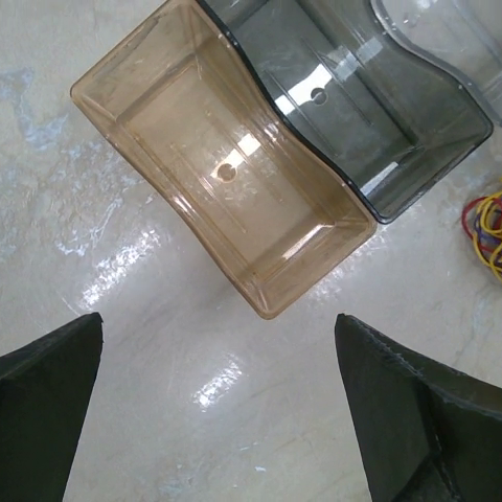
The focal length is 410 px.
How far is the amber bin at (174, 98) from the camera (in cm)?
27.5
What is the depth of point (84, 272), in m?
0.280
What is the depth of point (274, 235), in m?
0.281
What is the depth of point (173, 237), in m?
0.279
